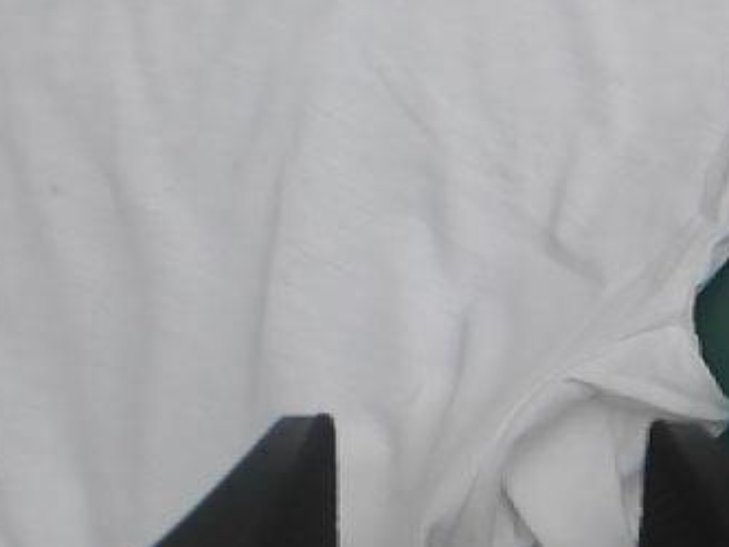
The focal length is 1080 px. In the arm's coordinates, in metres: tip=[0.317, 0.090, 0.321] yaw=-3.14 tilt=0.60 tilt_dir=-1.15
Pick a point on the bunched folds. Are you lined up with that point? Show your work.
Bunched folds: pixel (600, 493)
Going straight down, the gripper lands at: (672, 447)
Error right in the picture ≈ -0.022 m
Error up in the picture ≈ -0.014 m
Picture right, in the arm's axes = (cos(yaw), sin(yaw)) = (cos(-3.14), sin(-3.14)) = (-1.000, -0.002)
Picture up, in the arm's axes = (-sin(yaw), cos(yaw)) = (0.002, -1.000)
Move = error right × picture right + error up × picture up = -0.022 × (-1.000, -0.002) + (-0.014) × (0.002, -1.000) = (0.022, 0.014) m
New position = tip + move = (0.317, 0.090) + (0.022, 0.014) = (0.339, 0.104) m
Distance to move = √(0.022² + 0.014²) = 0.026 m
Lined up (within 0.02 m)? 0.026 ≥ 0.02, so no
